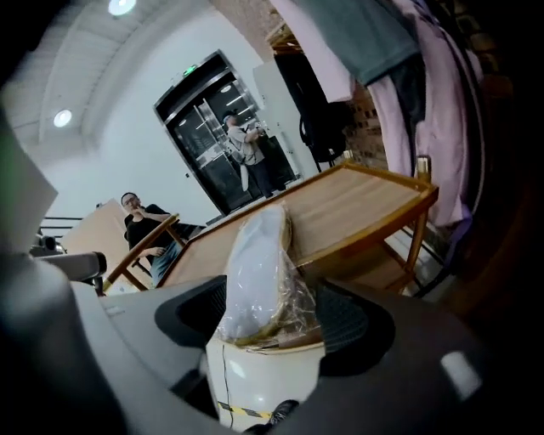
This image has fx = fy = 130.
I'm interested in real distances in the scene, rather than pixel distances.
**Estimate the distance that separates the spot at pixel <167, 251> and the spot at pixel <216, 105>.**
2.838 m.

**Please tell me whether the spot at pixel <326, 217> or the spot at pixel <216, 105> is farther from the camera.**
The spot at pixel <216, 105>.

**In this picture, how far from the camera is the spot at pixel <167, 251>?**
1.000 m.

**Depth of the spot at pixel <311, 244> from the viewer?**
0.172 m.

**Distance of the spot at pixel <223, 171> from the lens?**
2.738 m.

